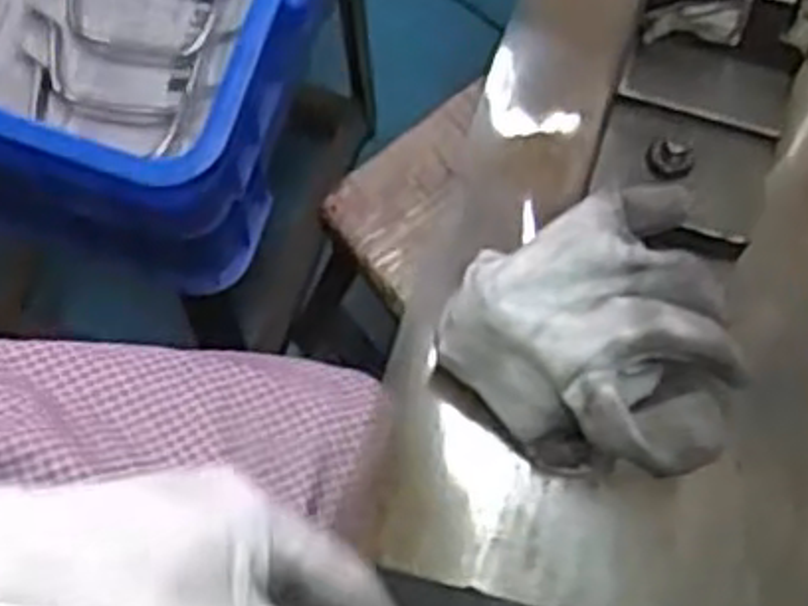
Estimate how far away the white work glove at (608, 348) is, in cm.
43.4
